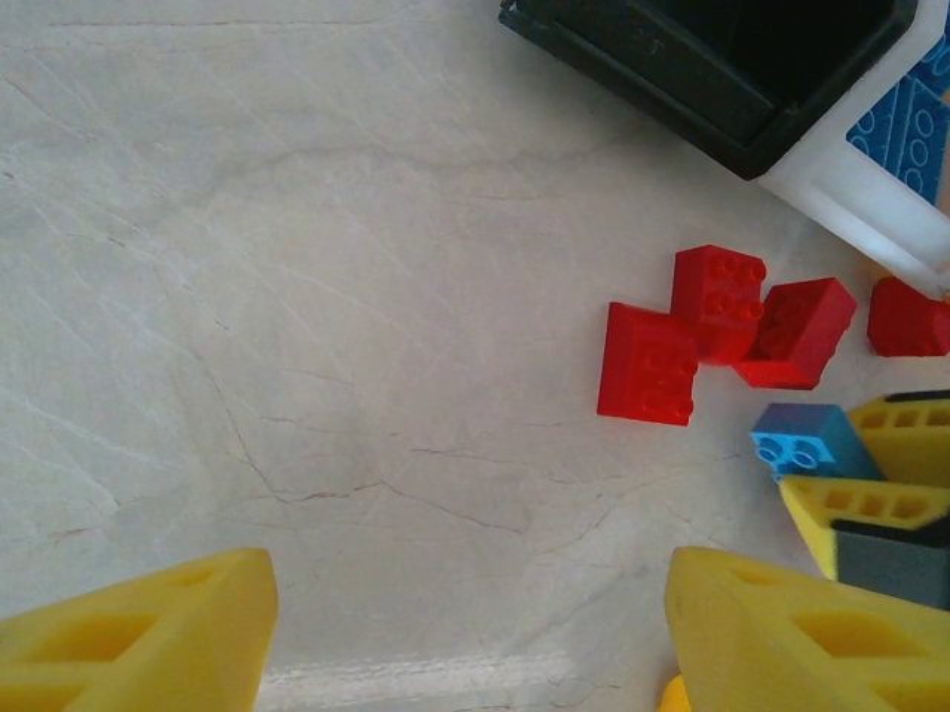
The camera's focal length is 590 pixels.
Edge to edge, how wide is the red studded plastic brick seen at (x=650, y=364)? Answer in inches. About 1.4 in
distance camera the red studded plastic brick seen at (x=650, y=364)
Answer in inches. About 9.0 in
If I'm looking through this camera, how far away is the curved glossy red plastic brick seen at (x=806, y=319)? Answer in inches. About 9.7 in
